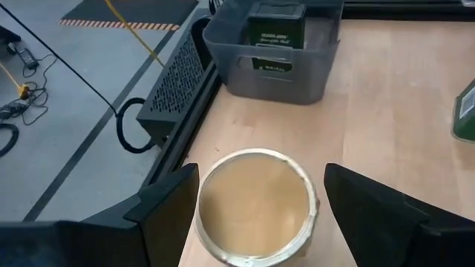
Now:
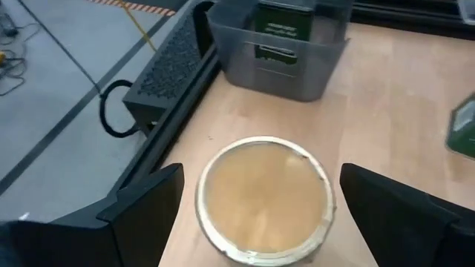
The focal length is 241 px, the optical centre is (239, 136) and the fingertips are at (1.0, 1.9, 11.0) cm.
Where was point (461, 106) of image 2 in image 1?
[466, 92]
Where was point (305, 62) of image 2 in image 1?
[300, 68]
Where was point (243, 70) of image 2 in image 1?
[243, 81]
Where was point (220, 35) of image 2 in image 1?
[216, 53]
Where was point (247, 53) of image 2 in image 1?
[244, 66]
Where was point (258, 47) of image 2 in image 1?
[255, 58]
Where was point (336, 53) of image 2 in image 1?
[330, 55]
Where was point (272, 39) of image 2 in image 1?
[266, 51]
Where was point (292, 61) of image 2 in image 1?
[288, 68]
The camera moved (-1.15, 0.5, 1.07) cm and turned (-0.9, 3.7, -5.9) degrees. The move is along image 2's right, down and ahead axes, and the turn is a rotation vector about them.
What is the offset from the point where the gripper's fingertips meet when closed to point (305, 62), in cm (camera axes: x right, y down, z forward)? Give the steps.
Match in image 1: (300, 68)
Lens distortion: small
Corrected for the turn = (300, 68) rotated by (0.9, -3.7, 5.9) degrees = (291, 71)
Parallax in x = 291 - 305 = -14 px
Pixels from centre = 291 - 239 = 52 px
Depth = (focal length * move right - pixels from centre * move ahead) / parallax = (241 * (-1.15) - 52 * 1.07) / (-14) = (-277.15 - 55.64) / (-14) = -332.79 / (-14) = 23.8 cm
Right of the camera = (x - centre x) * depth / focal length = (305 - 239) * 23.8 / 241 = 6.5 cm
Down from the camera = (y - centre y) * depth / focal length = (62 - 136) * 23.8 / 241 = -7.3 cm
From the fingertips = (right, down, depth) - fingertips = (6.5, -7.3, 23.8) - (1.0, 1.9, 11.0) = (5.5, -9.2, 12.8) cm
Between the fingers? no
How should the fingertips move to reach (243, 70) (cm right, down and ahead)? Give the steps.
Match in image 1: (243, 81)
Lens distortion: small
Corrected for the turn = (243, 81) rotated by (0.9, -3.7, 5.9) degrees = (233, 77)
Parallax in x = 233 - 243 = -10 px
Pixels from centre = 233 - 239 = -6 px
Depth = (focal length * move right - pixels from centre * move ahead) / parallax = (241 * (-1.15) - (-6) * 1.07) / (-10) = (-277.15 - (-6.42)) / (-10) = -270.73 / (-10) = 27.1 cm
Right of the camera = (x - centre x) * depth / focal length = (243 - 239) * 27.1 / 241 = 0.4 cm
Down from the camera = (y - centre y) * depth / focal length = (70 - 136) * 27.1 / 241 = -7.4 cm
From the fingertips = (right, down, depth) - fingertips = (0.4, -7.4, 27.1) - (1.0, 1.9, 11.0) = (-0.6, -9.3, 16.1) cm
Between the fingers? no
